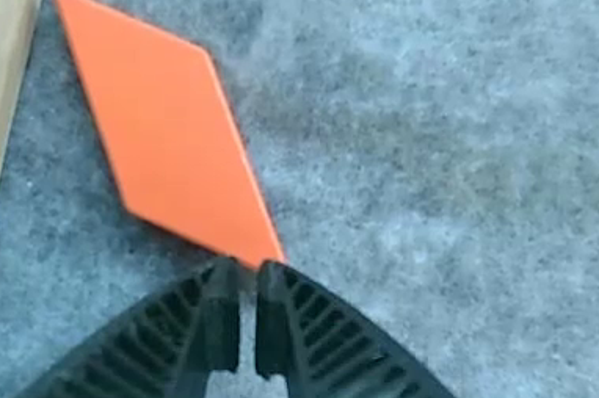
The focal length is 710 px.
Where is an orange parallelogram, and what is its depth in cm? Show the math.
Pixel: (182, 174)
Edge pixels: (106, 146), (226, 101)
Size in the image = sqrt((226 - 106)^2 + (146 - 101)^2) = 128 px
True size ≈ 2.4 cm
Depth = focal length * true size / size in the image = 710 * 2.4 / 128 = 13.3 cm
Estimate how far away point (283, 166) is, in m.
0.146
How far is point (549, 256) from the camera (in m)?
0.148
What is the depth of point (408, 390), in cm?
9.3
